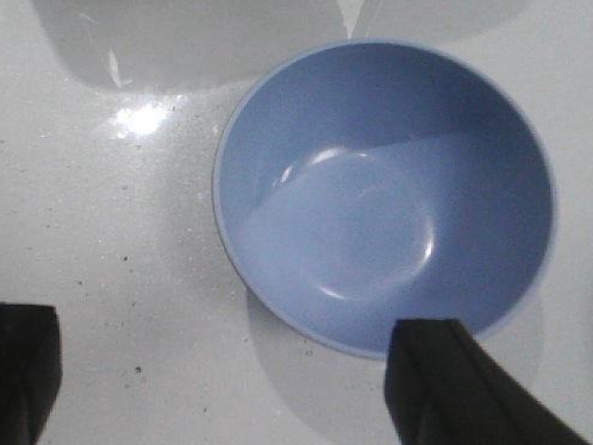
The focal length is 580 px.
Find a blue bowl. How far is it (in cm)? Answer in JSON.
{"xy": [382, 194], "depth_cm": 28.7}
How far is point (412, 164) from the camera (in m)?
0.29
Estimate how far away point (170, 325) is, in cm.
27.2
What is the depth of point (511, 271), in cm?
23.2
